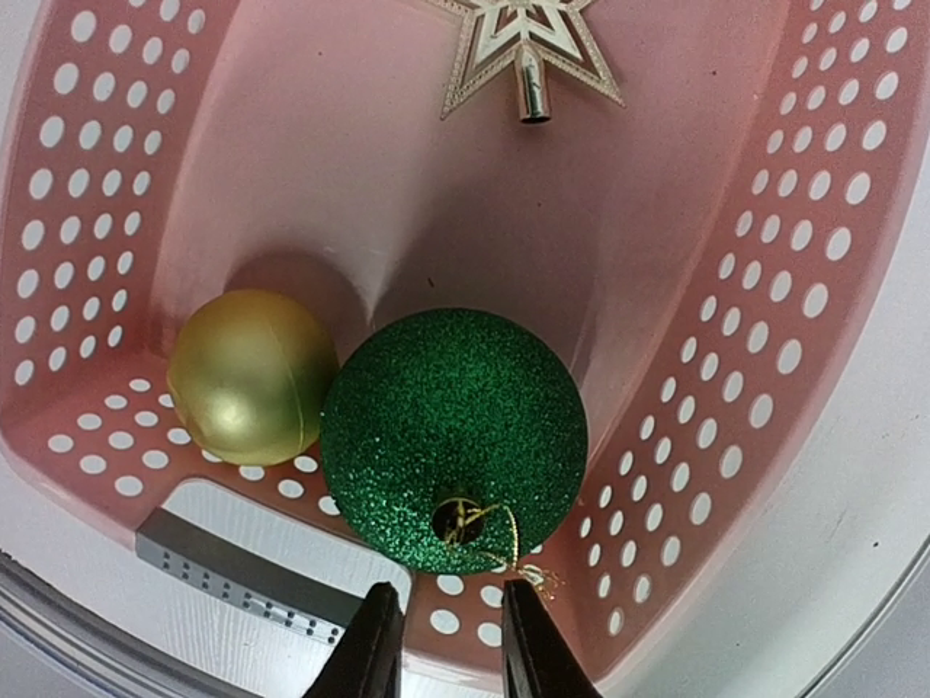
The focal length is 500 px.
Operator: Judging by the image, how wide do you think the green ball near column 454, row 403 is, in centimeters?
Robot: Close to 7.0 centimeters.
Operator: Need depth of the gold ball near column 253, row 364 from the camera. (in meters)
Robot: Roughly 0.136 meters.
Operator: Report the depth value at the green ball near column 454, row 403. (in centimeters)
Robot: The camera is 11.5 centimeters from the green ball near column 454, row 403.
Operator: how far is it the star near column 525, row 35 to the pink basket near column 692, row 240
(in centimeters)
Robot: They're about 9.0 centimeters apart.
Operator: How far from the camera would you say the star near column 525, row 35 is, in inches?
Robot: Its depth is about 5.5 inches.
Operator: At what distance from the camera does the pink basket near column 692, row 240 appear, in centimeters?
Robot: Roughly 15.8 centimeters from the viewpoint.
